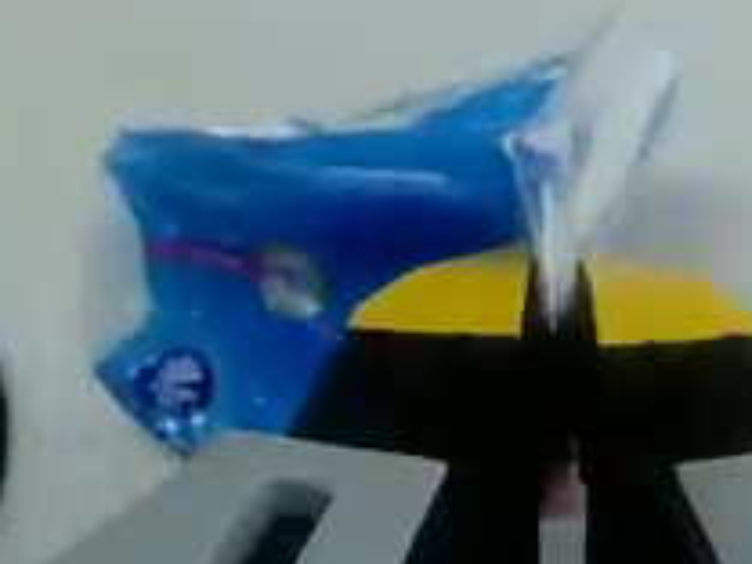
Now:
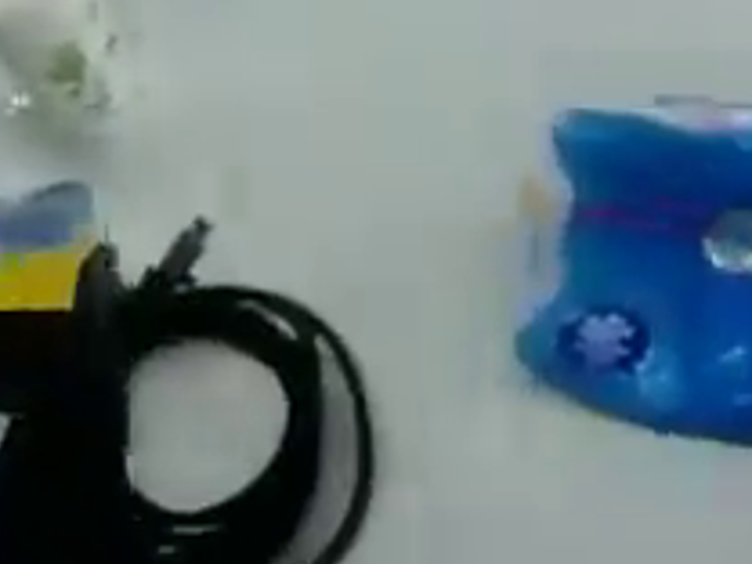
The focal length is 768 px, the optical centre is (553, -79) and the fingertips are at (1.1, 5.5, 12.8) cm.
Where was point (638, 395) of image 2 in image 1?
[197, 442]
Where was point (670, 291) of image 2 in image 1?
[234, 332]
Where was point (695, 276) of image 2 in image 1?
[256, 316]
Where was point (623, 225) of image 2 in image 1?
[195, 259]
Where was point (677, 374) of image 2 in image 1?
[232, 421]
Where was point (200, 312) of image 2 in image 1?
out of view
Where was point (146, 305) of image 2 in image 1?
out of view
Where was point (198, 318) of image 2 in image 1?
out of view
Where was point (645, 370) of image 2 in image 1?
[204, 416]
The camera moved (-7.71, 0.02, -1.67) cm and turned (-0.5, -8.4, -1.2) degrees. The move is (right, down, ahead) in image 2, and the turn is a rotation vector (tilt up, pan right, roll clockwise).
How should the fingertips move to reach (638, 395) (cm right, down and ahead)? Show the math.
Same point in image 1: (197, 442)
Lens distortion: too large to triangulate
Depth by eye ≈ 15.0 cm
Right of the camera ≈ 1.9 cm
Down from the camera ≈ 10.8 cm
From the fingertips = (right, down, depth) − fingertips = (1.9, 10.8, 15.0) − (1.1, 5.5, 12.8) = (0.8, 5.3, 2.2) cm
Between the fingers? no
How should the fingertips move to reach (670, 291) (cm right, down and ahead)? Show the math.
Same point in image 1: (234, 332)
Lens distortion: too large to triangulate
Depth by eye ≈ 16.4 cm
Right of the camera ≈ 2.7 cm
Down from the camera ≈ 8.7 cm
From the fingertips = (right, down, depth) − fingertips = (2.7, 8.7, 16.4) − (1.1, 5.5, 12.8) = (1.6, 3.2, 3.6) cm
Between the fingers? no
